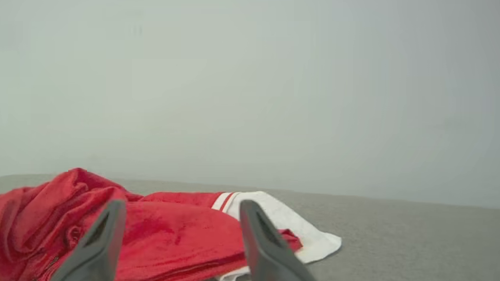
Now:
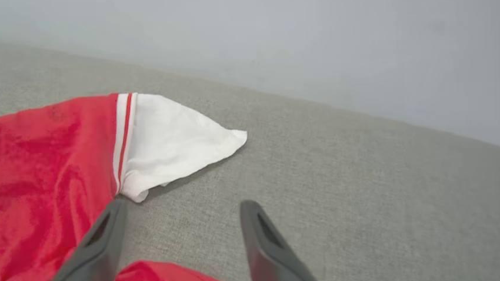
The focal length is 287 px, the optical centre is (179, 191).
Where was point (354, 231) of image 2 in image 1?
out of view
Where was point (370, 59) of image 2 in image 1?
[401, 156]
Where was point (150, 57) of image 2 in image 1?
[202, 177]
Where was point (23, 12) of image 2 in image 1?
[96, 153]
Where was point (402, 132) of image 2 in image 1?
[458, 211]
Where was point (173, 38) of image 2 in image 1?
[221, 160]
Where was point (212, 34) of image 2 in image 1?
[255, 154]
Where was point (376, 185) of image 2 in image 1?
[456, 258]
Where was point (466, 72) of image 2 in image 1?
[493, 154]
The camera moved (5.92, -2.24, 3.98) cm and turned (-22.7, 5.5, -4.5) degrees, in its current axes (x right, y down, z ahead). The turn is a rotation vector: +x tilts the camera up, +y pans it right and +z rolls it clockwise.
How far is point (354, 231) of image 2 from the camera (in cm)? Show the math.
Same point in image 1: out of view, so can't triangulate
Depth: about 22.3 cm
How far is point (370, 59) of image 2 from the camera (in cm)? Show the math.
Same point in image 1: (401, 156)
Lens distortion: too large to triangulate
Depth: about 42.8 cm
